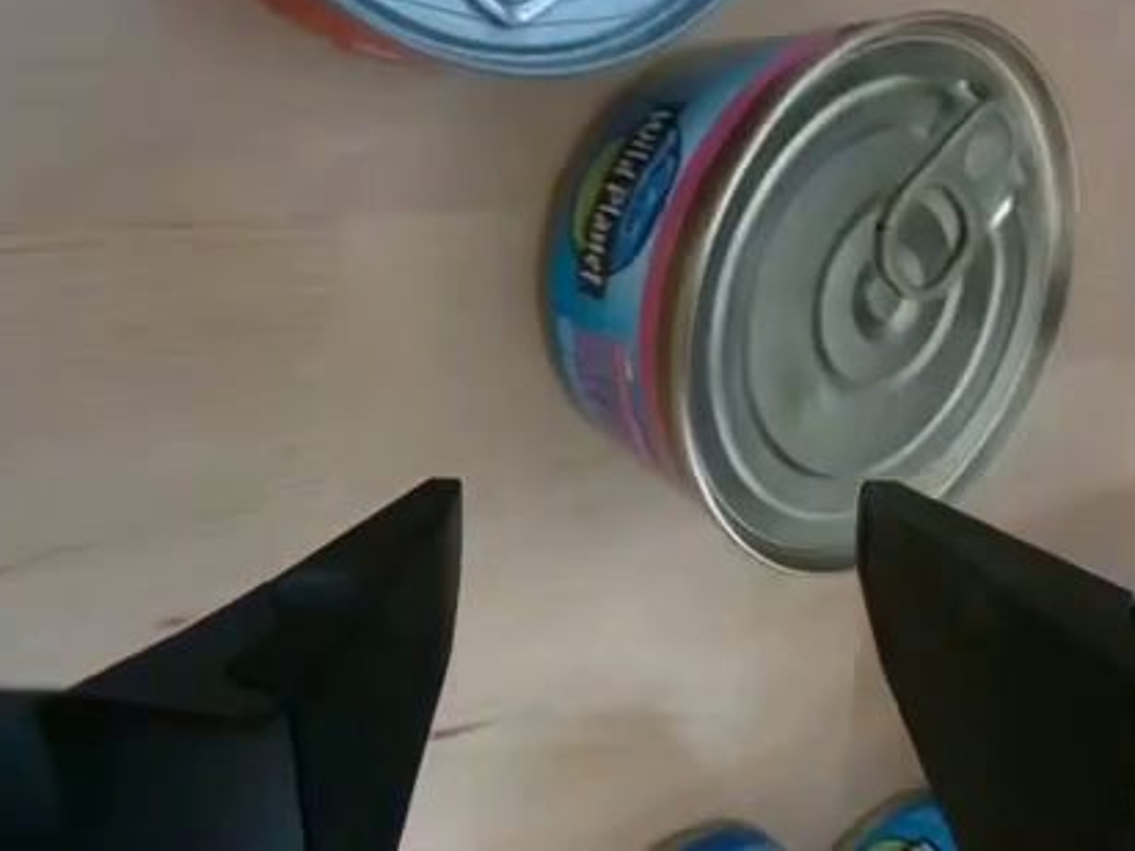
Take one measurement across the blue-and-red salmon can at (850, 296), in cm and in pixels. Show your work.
True size ≈ 8.8 cm
Edge pixels: (550, 343), (1070, 262)
Size in the image = √((1070 − 550)² + (343 − 262)²) = 526 px
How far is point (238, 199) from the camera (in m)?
0.119
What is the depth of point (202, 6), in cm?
11.1
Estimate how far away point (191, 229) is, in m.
0.117
